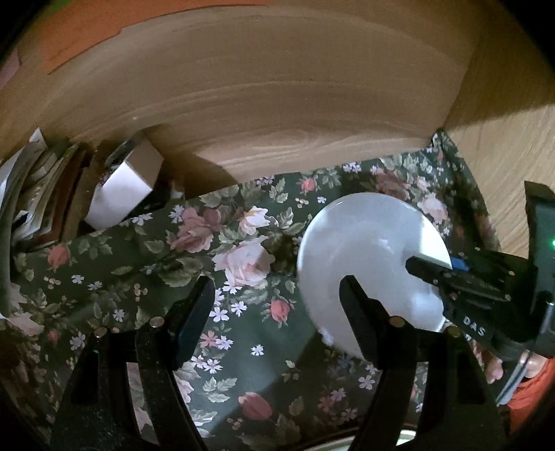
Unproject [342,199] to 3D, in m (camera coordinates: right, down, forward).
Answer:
(0.055, -0.021, 0.174)

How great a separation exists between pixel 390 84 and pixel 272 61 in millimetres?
150

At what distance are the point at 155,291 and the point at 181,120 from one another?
0.538 ft

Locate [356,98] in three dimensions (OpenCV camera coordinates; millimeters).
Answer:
(91, -144, 202)

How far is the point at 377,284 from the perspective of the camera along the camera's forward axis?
17.6 cm

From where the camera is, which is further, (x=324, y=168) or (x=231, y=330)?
(x=324, y=168)

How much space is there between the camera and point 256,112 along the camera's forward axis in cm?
19.1

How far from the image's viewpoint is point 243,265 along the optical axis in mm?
192

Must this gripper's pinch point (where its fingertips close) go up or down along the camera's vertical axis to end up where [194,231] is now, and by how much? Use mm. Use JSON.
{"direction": "up", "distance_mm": 28}

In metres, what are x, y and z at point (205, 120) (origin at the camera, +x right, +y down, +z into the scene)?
(-0.069, -0.100, 0.180)

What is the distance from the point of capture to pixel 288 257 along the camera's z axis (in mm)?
201

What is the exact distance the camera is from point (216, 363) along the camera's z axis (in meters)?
0.142

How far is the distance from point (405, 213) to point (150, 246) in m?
0.226

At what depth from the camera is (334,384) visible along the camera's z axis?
0.135 meters

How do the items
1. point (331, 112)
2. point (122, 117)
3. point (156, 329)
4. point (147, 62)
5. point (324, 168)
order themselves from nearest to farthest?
point (156, 329) → point (147, 62) → point (122, 117) → point (331, 112) → point (324, 168)

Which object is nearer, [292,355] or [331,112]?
[292,355]

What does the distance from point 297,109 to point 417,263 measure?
193mm

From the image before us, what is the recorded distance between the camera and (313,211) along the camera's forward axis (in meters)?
0.245

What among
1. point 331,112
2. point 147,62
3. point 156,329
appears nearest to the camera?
point 156,329

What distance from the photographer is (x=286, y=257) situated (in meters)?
0.201

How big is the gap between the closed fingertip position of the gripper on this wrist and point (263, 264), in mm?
66

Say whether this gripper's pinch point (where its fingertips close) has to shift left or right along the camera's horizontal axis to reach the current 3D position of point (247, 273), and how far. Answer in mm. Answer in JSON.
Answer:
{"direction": "left", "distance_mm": 26}

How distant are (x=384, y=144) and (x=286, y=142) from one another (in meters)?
0.161

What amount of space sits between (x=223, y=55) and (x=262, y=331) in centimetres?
23.4

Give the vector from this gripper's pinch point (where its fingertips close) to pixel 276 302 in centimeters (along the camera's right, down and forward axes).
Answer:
(0.0, 3.3, 4.5)

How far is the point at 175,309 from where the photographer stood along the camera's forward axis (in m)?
0.079

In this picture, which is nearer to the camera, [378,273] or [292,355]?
[292,355]
